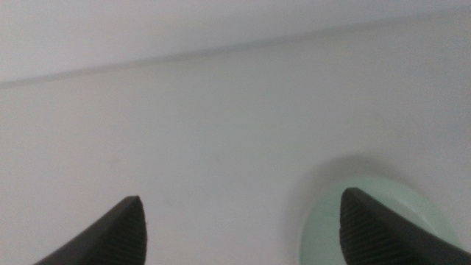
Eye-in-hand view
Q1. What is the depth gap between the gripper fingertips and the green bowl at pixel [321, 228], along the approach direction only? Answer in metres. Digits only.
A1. 0.193

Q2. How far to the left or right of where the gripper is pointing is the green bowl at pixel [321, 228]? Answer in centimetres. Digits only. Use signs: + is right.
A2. +8.8

